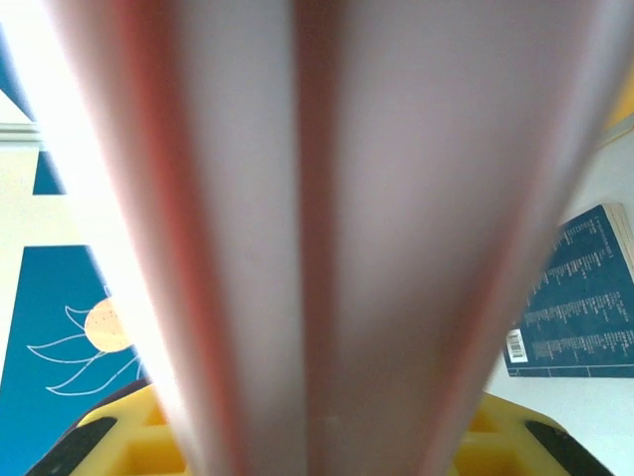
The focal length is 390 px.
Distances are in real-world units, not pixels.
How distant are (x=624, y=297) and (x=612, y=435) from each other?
11.2 cm

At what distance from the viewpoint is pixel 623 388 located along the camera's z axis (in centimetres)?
29.4

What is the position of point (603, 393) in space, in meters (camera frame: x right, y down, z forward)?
(0.229, 0.124, 0.311)

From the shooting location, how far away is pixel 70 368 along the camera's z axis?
0.59 meters

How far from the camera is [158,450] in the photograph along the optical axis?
0.183ft

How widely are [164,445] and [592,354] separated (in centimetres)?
36.1

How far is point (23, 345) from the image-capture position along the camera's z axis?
582 millimetres

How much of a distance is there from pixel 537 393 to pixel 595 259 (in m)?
0.16

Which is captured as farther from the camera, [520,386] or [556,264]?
[520,386]

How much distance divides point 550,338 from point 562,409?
0.209 feet

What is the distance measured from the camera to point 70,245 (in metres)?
0.65

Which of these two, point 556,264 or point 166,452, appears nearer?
point 166,452

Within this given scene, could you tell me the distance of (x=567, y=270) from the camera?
336 millimetres

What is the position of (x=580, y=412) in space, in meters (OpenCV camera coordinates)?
(0.226, 0.150, 0.334)

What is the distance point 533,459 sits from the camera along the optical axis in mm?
54

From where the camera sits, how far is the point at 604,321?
0.30 m

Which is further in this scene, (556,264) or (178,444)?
(556,264)
